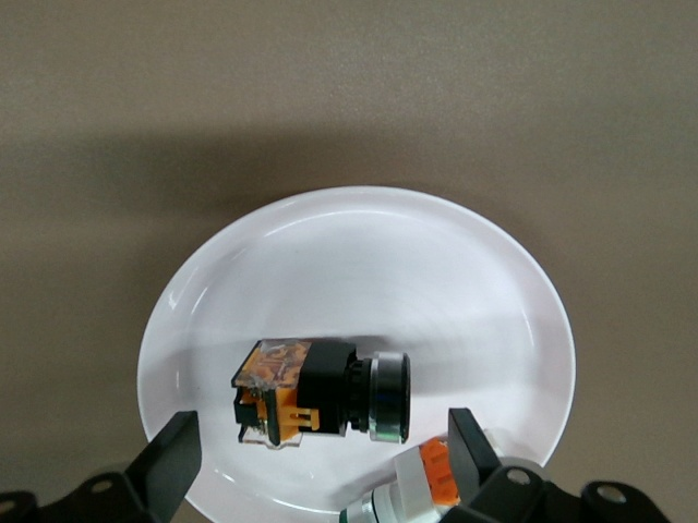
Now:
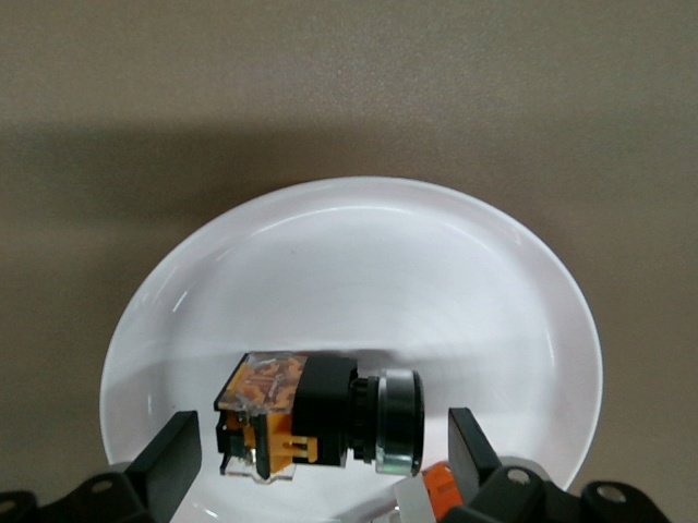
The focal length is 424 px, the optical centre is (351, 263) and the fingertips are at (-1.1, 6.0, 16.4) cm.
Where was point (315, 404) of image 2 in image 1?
[317, 381]
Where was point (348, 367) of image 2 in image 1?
[347, 351]
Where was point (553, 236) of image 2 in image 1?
[528, 232]
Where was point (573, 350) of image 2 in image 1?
[548, 334]
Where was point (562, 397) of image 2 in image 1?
[541, 377]
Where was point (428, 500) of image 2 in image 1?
[423, 470]
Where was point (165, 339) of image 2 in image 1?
[190, 329]
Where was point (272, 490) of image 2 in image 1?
[282, 456]
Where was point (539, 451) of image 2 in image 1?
[524, 426]
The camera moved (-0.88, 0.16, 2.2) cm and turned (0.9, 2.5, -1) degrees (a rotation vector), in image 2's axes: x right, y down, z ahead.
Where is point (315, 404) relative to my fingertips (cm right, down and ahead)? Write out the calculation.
Match in image 1: (317, 381)
Lens distortion: small
Corrected for the turn = (317, 381) rotated by (-0.9, -2.5, 1) degrees = (296, 388)
Shift in x = 296 − 315 = -19 px
Pixels from centre = 296 − 351 = -55 px
Depth = (focal length × move right − pixels from centre × move ahead) / shift = (424 × (-0.88) − (-55) × 2.2) / (-19) = (-373.12 − (-121)) / (-19) = -252.12 / (-19) = 13.3 cm
Right of the camera = (x − centre x) × depth / focal length = (315 − 351) × 13.3 / 424 = -1.1 cm
Down from the camera = (y − centre y) × depth / focal length = (404 − 263) × 13.3 / 424 = 4.4 cm
Offset = (right, down, depth) − fingertips = (-1.1, 4.4, 13.3) − (-1.1, 6.0, 16.4) = (0.0, -1.6, -3.1) cm
If I closed now, would that point be between the fingertips? no
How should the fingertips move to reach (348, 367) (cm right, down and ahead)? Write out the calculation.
Match in image 1: (347, 351)
Lens distortion: small
Corrected for the turn = (347, 351) rotated by (-0.9, -2.5, 1) degrees = (327, 358)
Shift in x = 327 − 348 = -21 px
Pixels from centre = 327 − 351 = -24 px
Depth = (focal length × move right − pixels from centre × move ahead) / shift = (424 × (-0.88) − (-24) × 2.2) / (-21) = (-373.12 − (-52.8)) / (-21) = -320.32 / (-21) = 15.3 cm
Right of the camera = (x − centre x) × depth / focal length = (348 − 351) × 15.3 / 424 = -0.1 cm
Down from the camera = (y − centre y) × depth / focal length = (367 − 263) × 15.3 / 424 = 3.8 cm
Offset = (right, down, depth) − fingertips = (-0.1, 3.8, 15.3) − (-1.1, 6.0, 16.4) = (1.0, -2.2, -1.1) cm
If I closed now, would that point be between the fingertips? no
